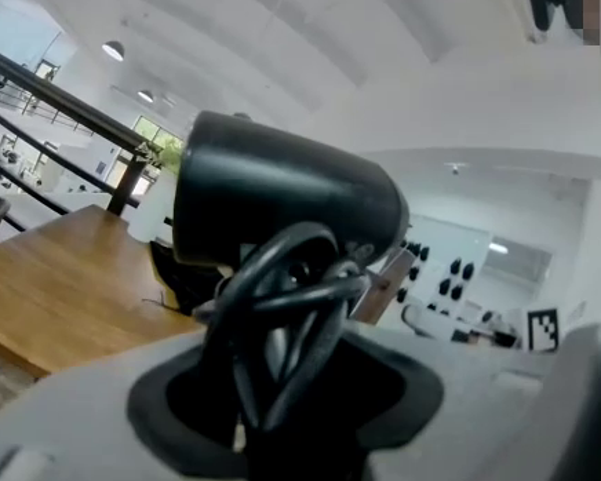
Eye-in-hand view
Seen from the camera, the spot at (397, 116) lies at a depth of 207.2 centimeters.
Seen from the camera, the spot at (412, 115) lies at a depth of 190.0 centimeters.
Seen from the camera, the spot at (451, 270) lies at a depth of 301.1 centimeters.
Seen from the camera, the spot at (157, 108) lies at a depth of 450.0 centimeters.
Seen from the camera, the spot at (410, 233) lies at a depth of 378.5 centimeters.
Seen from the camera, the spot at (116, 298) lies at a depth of 29.8 centimeters.
